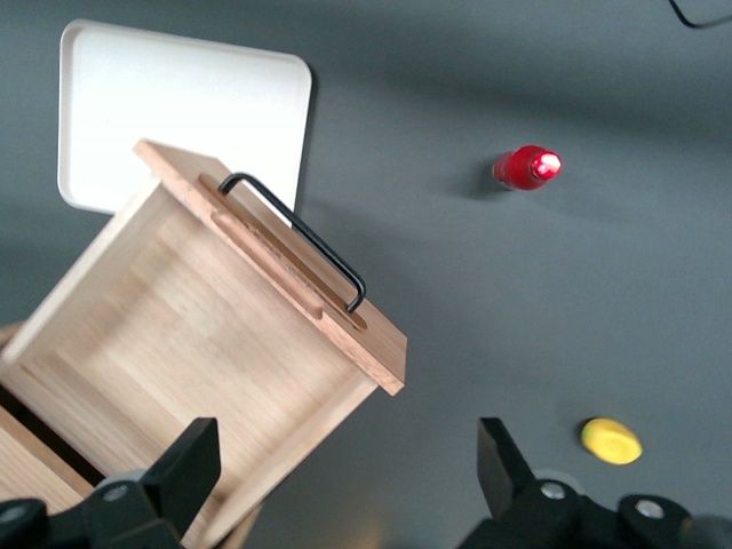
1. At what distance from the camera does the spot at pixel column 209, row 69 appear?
63.8 cm
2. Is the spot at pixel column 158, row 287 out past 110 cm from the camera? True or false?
False
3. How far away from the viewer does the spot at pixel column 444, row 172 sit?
63.2 cm
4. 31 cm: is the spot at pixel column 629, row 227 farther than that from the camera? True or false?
True
